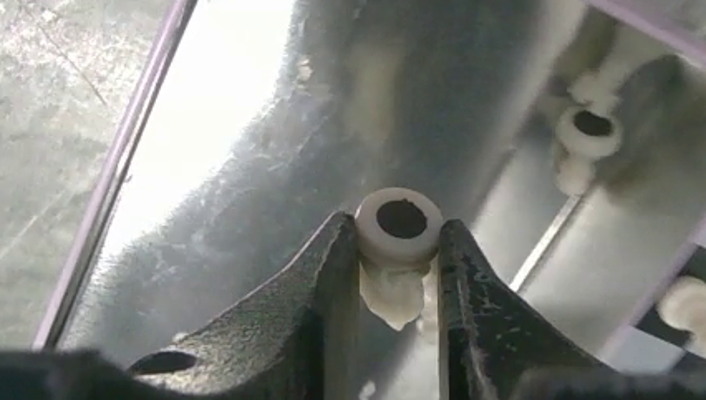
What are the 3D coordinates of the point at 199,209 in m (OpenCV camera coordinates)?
(-0.039, 0.002, 0.193)

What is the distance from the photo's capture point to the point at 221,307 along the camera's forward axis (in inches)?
8.23

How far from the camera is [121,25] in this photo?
17.0 centimetres

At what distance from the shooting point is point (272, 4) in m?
0.166

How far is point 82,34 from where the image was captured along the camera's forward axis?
6.71 inches

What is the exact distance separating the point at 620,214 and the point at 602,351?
0.036 m

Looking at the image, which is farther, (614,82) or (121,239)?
(121,239)

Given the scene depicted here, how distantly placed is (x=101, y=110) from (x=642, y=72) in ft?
0.442

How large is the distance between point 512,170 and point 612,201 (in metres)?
0.028

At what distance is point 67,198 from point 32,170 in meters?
0.011

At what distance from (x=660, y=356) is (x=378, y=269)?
0.409 ft

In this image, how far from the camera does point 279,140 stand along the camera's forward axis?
0.601 feet

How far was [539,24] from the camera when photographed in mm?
169

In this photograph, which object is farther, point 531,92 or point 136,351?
point 136,351

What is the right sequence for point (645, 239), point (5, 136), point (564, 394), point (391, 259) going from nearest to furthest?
point (564, 394) < point (391, 259) < point (645, 239) < point (5, 136)

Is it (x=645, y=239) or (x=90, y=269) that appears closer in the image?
(x=645, y=239)

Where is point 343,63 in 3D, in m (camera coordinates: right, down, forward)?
(-0.002, -0.033, 0.174)

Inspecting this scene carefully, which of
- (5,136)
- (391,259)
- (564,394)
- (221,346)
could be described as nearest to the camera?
(564,394)

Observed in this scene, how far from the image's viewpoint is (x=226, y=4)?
0.165m

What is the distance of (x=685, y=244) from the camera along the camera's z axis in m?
0.147

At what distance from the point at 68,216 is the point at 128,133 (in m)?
0.031

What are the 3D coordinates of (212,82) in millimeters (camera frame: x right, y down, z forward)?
(-33, -29, 175)

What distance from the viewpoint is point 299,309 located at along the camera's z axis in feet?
0.310
